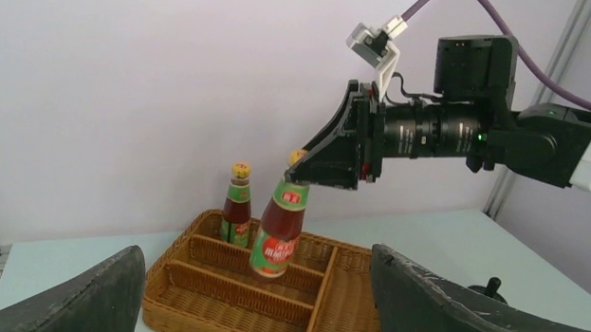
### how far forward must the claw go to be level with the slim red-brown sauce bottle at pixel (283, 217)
about 22.2 cm

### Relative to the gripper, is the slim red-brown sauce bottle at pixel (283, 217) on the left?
nope

